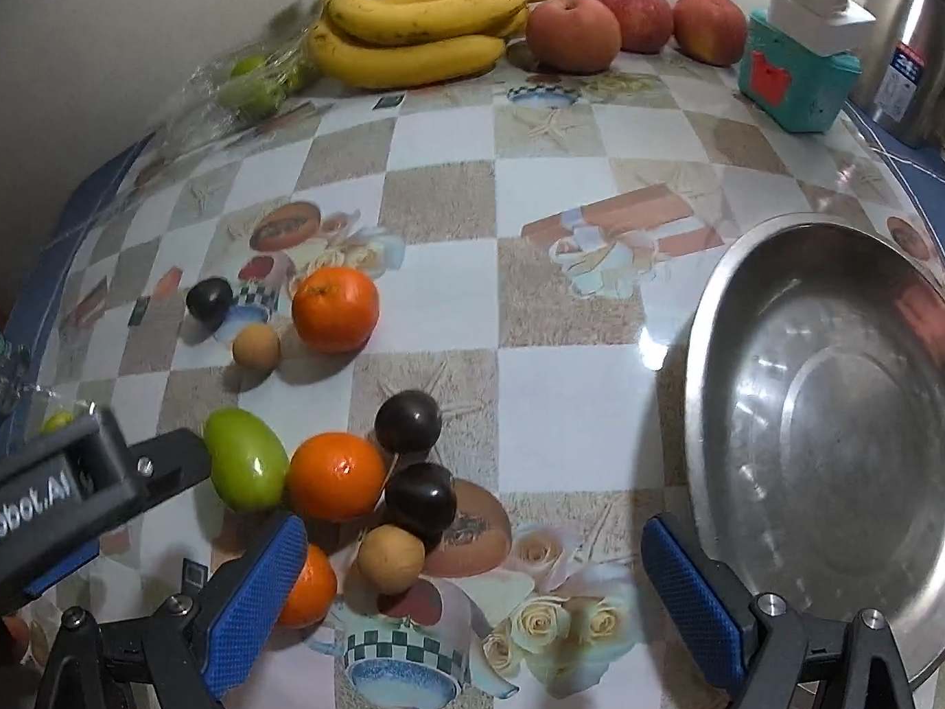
Query: will need to grip the small tan round fruit @ (390, 554), how wide is it
(in centimeters) Leave out the unit.
Result: 2.3
Query: How far away does the small tan round fruit @ (390, 554) sit from the point where this was shot, in centimeters? Leave out the unit.
Result: 13.8
Query: From the camera, how far is the steel bowl, in centimeters? Leave out the unit.
Result: 15.2
